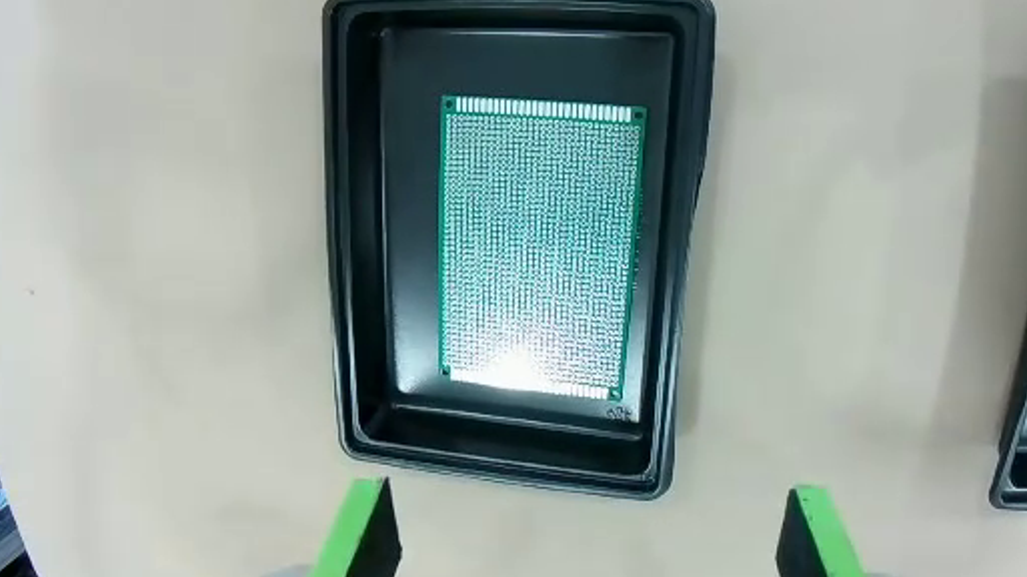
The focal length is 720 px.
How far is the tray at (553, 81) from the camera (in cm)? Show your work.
Physical size ≈ 13.3 cm
Edges: (329, 232), (687, 241)
Size in the image = √((687 - 329)² + (241 - 232)²) = 358 px
Depth = focal length · physical size / size in the image = 720 · 13.3 / 358 = 26.7 cm
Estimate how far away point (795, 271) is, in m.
0.269
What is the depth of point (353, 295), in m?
0.273
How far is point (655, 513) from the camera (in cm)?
31.1
